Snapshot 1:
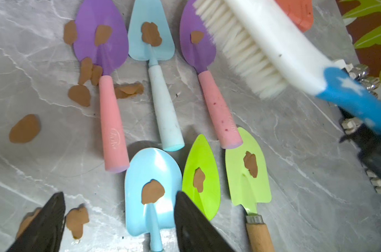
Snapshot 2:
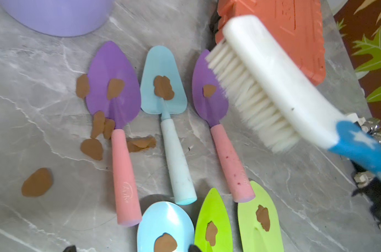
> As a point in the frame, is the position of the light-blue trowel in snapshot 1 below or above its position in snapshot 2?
above
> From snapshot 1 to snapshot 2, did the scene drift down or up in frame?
down
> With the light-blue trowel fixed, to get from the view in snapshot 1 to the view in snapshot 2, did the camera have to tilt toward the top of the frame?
yes
